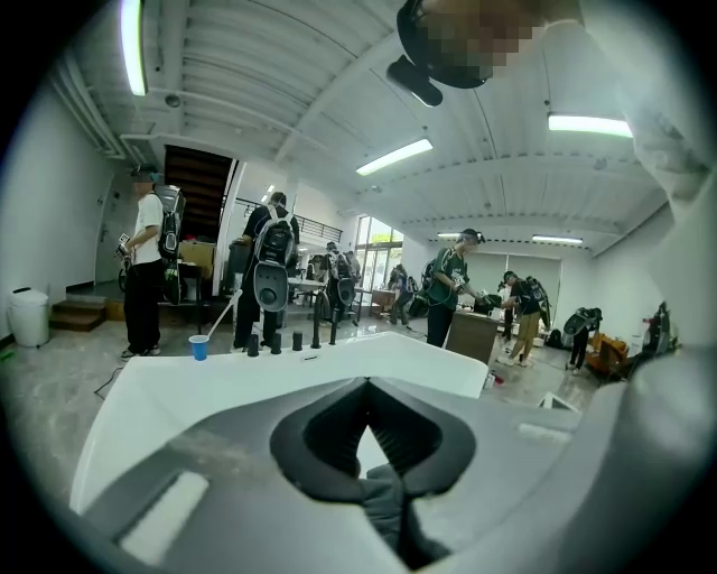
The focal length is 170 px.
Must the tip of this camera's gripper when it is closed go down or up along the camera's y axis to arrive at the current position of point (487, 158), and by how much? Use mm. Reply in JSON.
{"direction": "up", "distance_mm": 1847}

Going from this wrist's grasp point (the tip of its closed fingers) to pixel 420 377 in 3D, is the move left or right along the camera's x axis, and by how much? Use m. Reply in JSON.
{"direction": "right", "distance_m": 0.351}

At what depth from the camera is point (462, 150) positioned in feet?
5.44

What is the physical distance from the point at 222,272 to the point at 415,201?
4.01 meters

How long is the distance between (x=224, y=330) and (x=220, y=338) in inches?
10.87

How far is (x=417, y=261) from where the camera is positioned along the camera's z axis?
4.99m

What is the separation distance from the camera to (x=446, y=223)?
12.798 feet

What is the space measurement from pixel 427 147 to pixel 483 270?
4169 mm

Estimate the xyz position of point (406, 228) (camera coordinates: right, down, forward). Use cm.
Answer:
(120.2, -181.1, 459.3)

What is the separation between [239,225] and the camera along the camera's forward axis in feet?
9.50

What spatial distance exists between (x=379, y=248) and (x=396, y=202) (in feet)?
5.71

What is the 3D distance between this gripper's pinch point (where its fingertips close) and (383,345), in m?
1.10

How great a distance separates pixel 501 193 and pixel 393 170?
1942mm

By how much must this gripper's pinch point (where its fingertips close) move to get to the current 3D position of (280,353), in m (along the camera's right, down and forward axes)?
(-0.365, 0.214, 0.549)

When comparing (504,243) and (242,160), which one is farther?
(504,243)

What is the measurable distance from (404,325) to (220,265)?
3.95 m

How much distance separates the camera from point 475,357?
1.44m

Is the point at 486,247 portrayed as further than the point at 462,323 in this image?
Yes

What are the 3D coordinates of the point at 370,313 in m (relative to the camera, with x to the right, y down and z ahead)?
(0.167, 0.583, 4.462)

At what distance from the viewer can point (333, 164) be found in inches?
97.60

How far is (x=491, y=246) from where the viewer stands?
410.3 cm

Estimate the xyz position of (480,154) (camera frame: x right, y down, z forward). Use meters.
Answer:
(1.525, -1.810, 1.599)

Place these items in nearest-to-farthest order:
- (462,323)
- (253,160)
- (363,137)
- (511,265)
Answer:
(462,323)
(363,137)
(253,160)
(511,265)

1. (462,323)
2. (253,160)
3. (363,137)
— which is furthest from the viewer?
(253,160)

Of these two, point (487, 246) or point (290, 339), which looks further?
point (487, 246)

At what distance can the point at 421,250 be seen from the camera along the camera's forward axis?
16.101ft

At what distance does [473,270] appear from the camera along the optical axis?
4.60m
